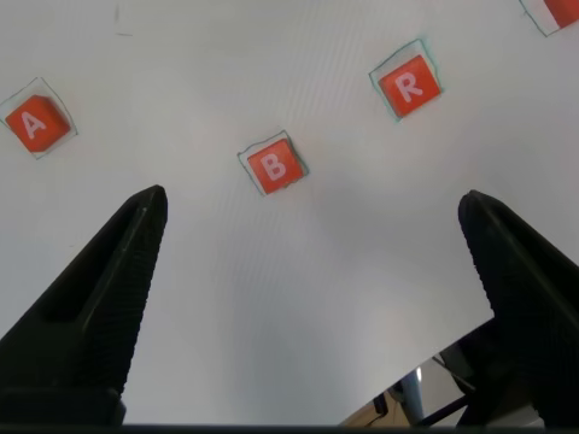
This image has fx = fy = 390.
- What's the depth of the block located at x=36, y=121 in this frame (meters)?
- Roughly 0.276 m
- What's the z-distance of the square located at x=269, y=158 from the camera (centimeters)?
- Roughly 27.1 cm
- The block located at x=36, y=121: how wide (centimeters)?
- Roughly 3.4 cm
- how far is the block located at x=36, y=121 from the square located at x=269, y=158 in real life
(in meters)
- Roughly 0.169 m
